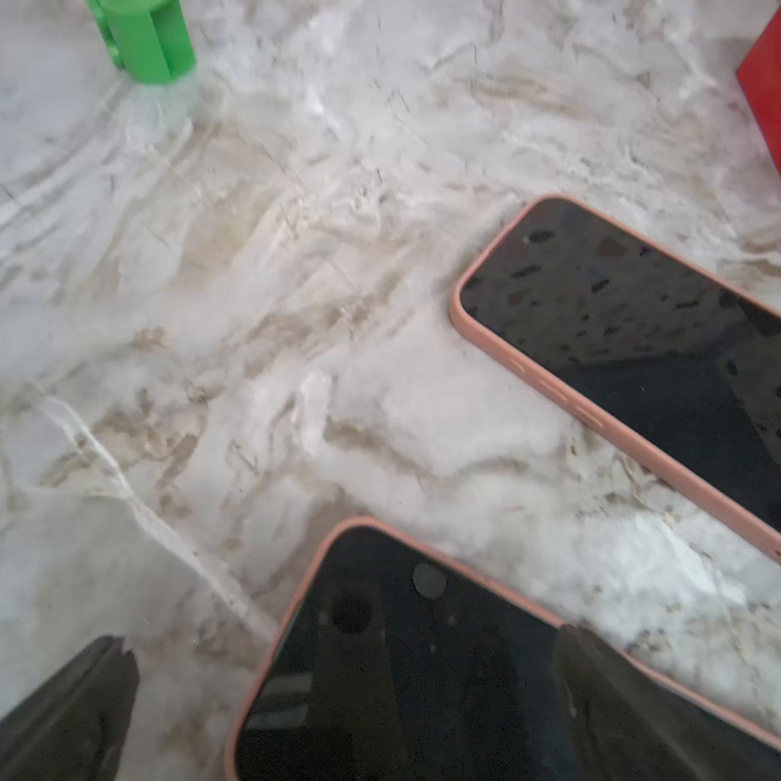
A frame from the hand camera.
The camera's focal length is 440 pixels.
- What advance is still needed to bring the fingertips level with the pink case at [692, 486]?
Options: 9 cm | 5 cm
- 5 cm
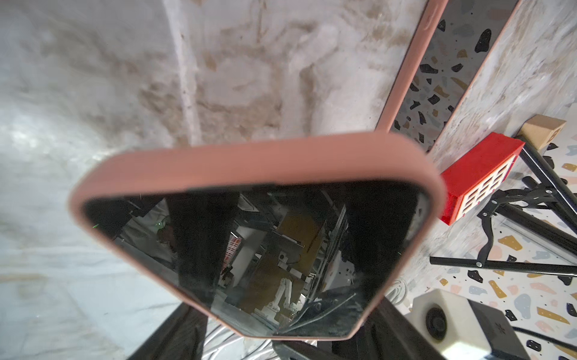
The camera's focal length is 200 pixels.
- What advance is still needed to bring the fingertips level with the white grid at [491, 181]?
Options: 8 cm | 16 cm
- 16 cm
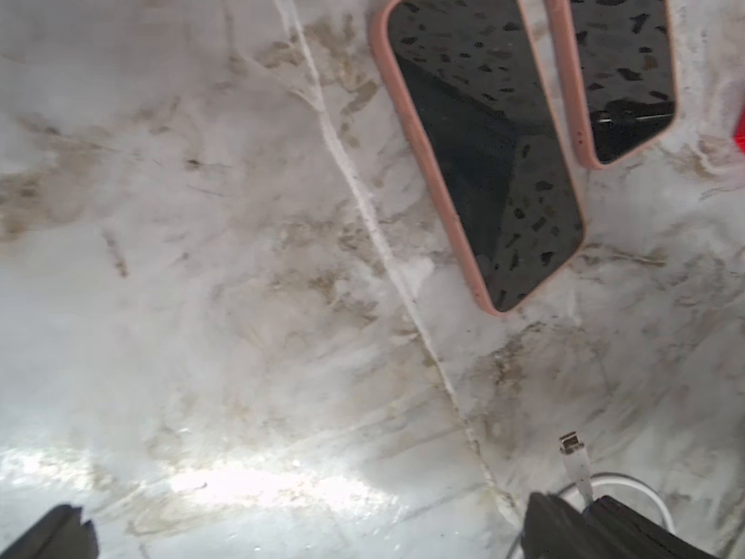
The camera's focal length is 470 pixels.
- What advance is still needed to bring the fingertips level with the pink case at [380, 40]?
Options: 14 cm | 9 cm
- 14 cm
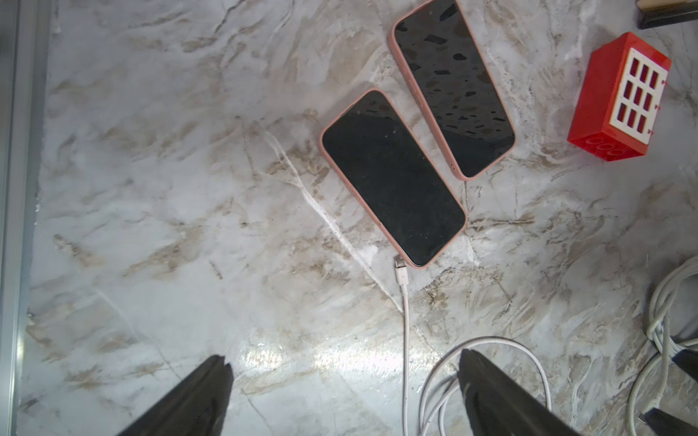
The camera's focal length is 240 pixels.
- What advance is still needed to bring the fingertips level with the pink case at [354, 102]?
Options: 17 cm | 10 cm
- 17 cm
